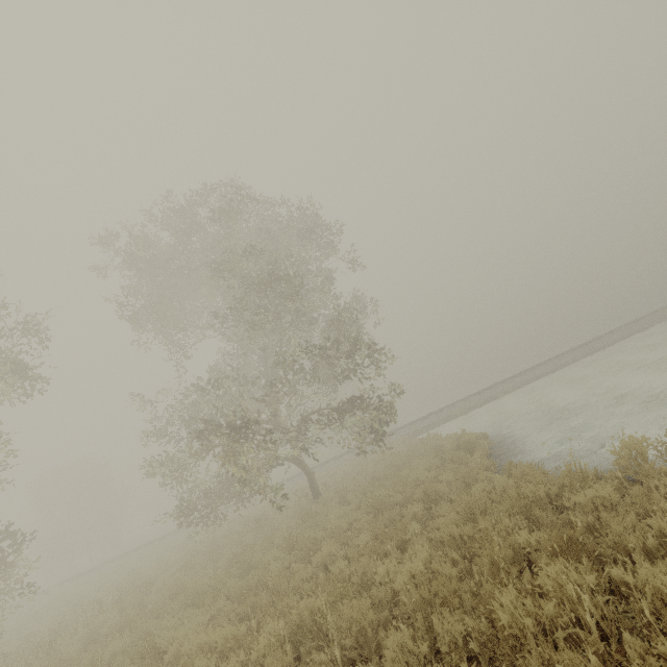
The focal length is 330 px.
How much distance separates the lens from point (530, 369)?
30.8m

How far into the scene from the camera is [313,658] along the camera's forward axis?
14.5ft

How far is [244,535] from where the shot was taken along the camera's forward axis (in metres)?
15.0

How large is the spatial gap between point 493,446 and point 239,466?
9.29m

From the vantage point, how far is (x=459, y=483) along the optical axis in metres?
8.20

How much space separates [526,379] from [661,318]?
14.2 m

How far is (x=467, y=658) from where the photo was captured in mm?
3742

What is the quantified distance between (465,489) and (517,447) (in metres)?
4.56

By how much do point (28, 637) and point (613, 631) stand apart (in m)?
19.2

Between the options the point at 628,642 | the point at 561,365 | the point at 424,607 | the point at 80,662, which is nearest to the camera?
the point at 628,642

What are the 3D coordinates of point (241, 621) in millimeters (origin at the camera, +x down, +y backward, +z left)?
(5627, -6512, 1801)

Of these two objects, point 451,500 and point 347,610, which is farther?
point 451,500

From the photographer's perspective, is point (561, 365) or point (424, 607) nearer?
point (424, 607)

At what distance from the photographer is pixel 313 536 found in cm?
906

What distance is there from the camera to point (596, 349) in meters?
29.3

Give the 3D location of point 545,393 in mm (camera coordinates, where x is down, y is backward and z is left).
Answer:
(3905, -21734, -13822)

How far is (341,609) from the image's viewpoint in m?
4.92

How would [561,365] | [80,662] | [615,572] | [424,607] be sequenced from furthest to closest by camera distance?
[561,365]
[80,662]
[424,607]
[615,572]

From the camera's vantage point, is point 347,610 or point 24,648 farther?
point 24,648

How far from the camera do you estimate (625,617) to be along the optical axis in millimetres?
3381

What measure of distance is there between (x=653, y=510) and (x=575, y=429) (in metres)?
7.01
